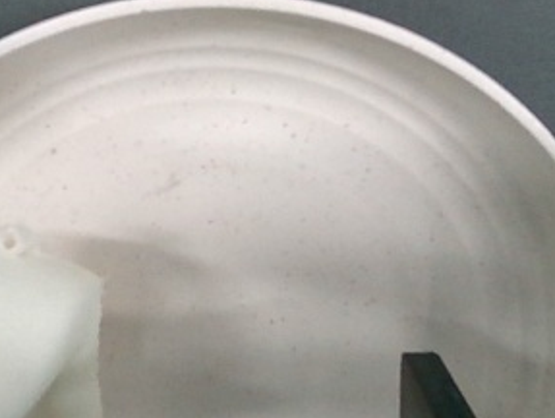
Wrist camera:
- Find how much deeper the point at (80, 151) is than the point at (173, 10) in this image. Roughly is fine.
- 3 centimeters
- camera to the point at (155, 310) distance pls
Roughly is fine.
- 19 centimeters
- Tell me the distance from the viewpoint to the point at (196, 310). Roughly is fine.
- 19 centimeters
